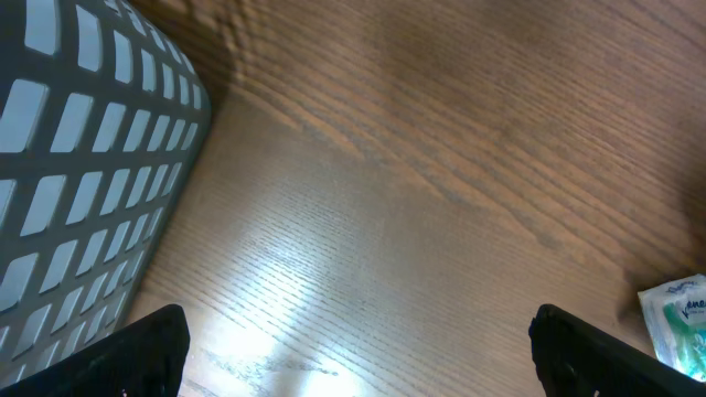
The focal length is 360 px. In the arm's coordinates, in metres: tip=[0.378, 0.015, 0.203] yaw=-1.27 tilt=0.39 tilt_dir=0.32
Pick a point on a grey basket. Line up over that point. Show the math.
Grey basket: pixel (106, 108)
Where the gripper would land: (357, 221)
Error right in the image ≈ -0.109 m
Error up in the image ≈ 0.067 m
Image right, in the arm's axes = (cos(yaw), sin(yaw)) = (cos(-1.27), sin(-1.27)) = (0.296, -0.955)
Image up, in the arm's axes = (-sin(yaw), cos(yaw)) = (0.955, 0.296)
Move = error right × image right + error up × image up = -0.109 × (0.296, -0.955) + 0.067 × (0.955, 0.296) = (0.032, 0.124) m
Goal = tip + move = (0.378, 0.015) + (0.032, 0.124) = (0.410, 0.139) m
Length of the move = √(0.032² + 0.124²) = 0.128 m
Lined up before the move (within 0.02 m)? 0.128 ≥ 0.02, so no
